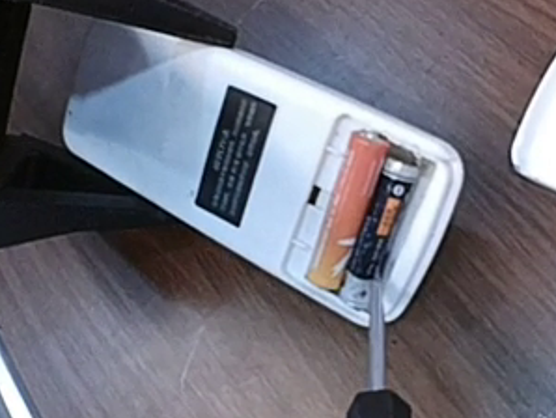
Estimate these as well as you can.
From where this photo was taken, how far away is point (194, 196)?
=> approximately 18 centimeters
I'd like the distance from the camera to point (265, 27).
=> approximately 24 centimeters
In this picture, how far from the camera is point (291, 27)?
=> approximately 23 centimeters
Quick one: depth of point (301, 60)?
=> approximately 23 centimeters
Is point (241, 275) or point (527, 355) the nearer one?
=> point (527, 355)
